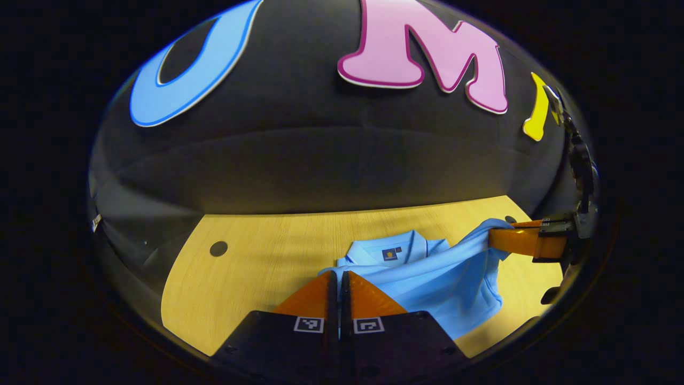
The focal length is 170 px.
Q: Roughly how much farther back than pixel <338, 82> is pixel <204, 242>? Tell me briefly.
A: By about 154 mm.
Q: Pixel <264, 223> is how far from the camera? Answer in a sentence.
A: Pixel <264, 223> sits about 386 mm away.
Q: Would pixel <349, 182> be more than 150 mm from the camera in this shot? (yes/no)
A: Yes
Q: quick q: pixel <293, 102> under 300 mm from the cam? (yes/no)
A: Yes
